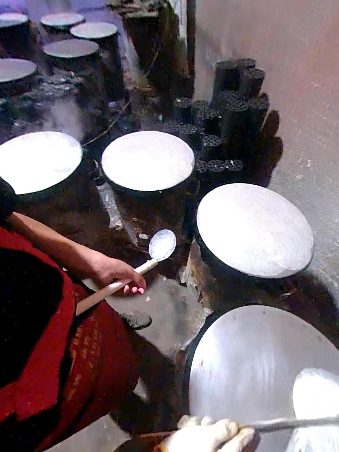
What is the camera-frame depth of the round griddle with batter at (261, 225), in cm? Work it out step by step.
Edge pixels: (197, 230), (311, 230)
Actual span across the view: about 38.3 cm
Apparent span = 311 - 197 = 114 px
Focal length: about 200 px
Depth = focal length * actual span / apparent span = 200 * 38.3 / 114 = 67.2 cm
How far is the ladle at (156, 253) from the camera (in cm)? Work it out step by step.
Edge pixels: (76, 316), (171, 230)
Actual span across the view: about 32.2 cm
Apparent span = sqrt((171 - 76)^2 + (316 - 230)^2) = 128 px
Depth = focal length * actual span / apparent span = 200 * 32.2 / 128 = 50.3 cm
